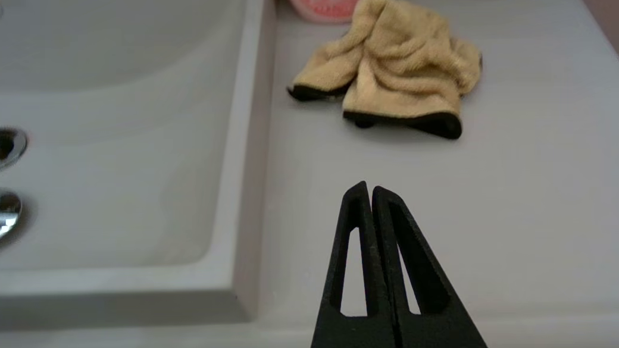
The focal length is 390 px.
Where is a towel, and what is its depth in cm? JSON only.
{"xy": [394, 71], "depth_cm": 33.2}
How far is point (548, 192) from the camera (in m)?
0.321
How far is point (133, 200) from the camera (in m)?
0.336
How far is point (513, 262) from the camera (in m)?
0.287
